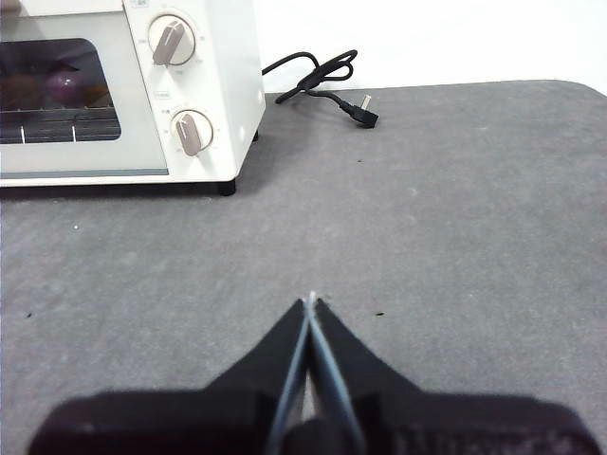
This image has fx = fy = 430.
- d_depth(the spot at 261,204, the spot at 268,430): 35.1 cm
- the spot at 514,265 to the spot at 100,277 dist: 31.9 cm
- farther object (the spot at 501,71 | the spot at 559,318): the spot at 501,71
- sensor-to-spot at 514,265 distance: 32.4 cm
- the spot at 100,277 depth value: 33.7 cm
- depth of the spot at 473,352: 26.0 cm
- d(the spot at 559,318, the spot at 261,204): 26.5 cm
